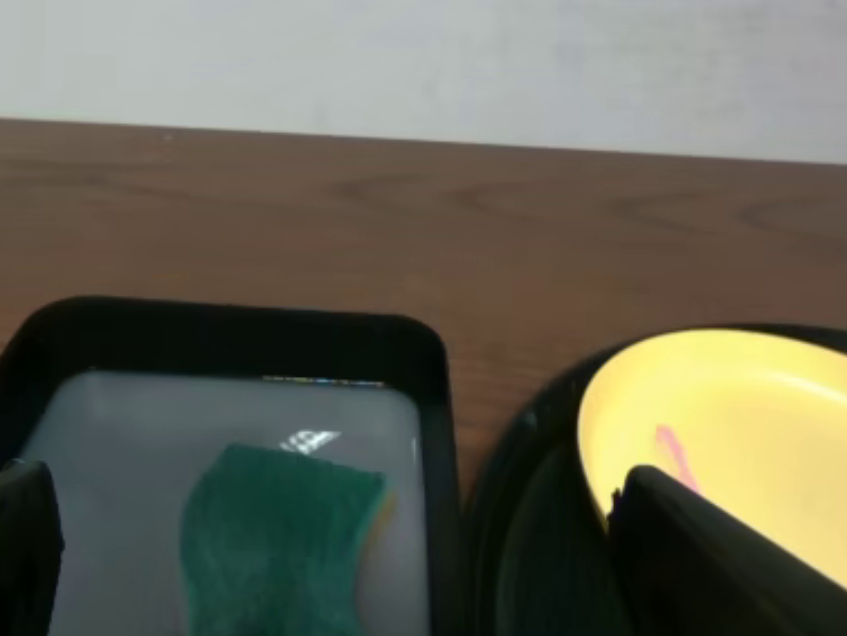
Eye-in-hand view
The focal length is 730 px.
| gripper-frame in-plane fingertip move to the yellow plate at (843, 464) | 21.6 cm right, 14.9 cm down. |
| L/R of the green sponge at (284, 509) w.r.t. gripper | Left. |
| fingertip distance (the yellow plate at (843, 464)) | 31.0 cm. |
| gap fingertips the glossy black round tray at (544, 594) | 20.2 cm. |
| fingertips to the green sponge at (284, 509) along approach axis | 11.6 cm. |
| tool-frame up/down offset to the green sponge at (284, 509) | 12.3 cm down. |
